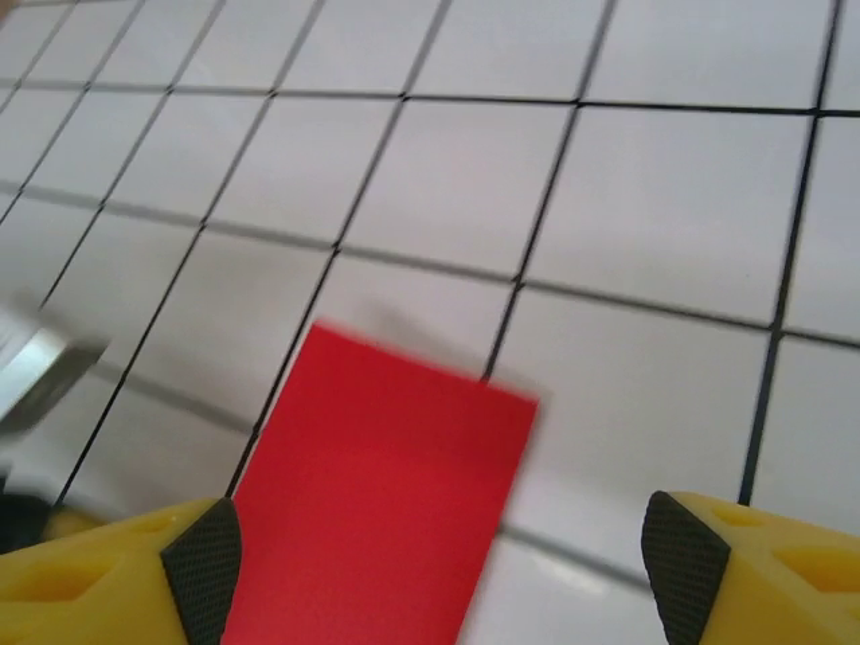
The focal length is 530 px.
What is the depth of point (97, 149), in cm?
39.0
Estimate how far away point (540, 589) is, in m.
0.187
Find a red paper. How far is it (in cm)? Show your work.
Position in the image: (374, 487)
Endpoints: (244, 474), (484, 559)
Apparent span = √((484 - 244)² + (559 - 474)²) = 255 px
Physical span ≈ 10.4 cm
Distance from the camera = focal length · physical span / apparent span = 530 · 10.4 / 255 = 21.6 cm
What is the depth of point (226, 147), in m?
0.339
